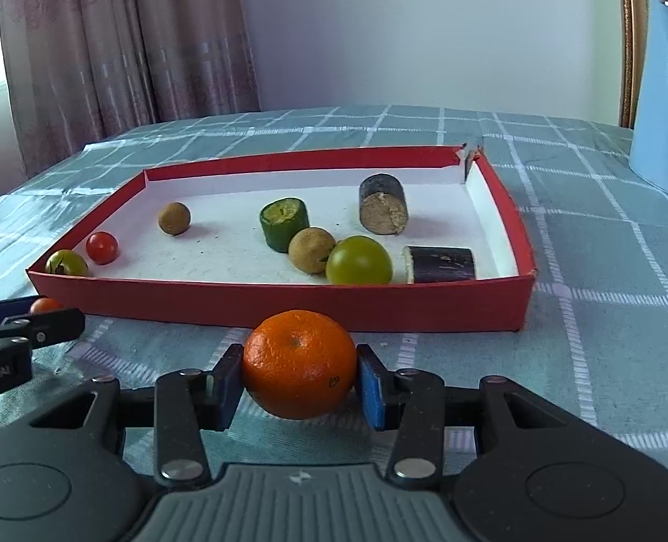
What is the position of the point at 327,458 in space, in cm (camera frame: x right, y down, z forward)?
(-0.2, 7.4, 14.5)

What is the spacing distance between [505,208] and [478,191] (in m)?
0.063

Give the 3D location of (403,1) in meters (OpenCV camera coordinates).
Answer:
(0.221, -0.777, 0.947)

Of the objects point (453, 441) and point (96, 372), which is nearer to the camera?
point (453, 441)

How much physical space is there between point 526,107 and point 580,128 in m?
0.508

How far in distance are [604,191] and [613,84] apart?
0.756m

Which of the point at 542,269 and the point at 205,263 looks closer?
the point at 542,269

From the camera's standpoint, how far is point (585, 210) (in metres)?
0.292

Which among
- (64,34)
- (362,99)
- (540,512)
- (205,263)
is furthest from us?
(362,99)

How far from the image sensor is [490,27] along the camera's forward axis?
872mm

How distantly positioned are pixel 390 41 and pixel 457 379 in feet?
3.768

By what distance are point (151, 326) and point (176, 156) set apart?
0.367 meters

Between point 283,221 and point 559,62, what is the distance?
100.1 cm

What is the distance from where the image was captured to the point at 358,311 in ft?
0.628

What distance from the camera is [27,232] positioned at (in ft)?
1.174

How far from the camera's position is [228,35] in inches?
48.33

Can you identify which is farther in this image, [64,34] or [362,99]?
[362,99]

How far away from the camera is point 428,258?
0.194 m

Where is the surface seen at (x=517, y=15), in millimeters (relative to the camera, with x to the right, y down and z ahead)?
(506, -670, 810)

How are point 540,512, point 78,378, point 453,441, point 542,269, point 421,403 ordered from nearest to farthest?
point 540,512
point 421,403
point 453,441
point 78,378
point 542,269

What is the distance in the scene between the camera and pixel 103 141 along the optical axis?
69.9cm

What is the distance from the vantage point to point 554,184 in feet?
1.116

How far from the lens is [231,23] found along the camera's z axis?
121.2cm
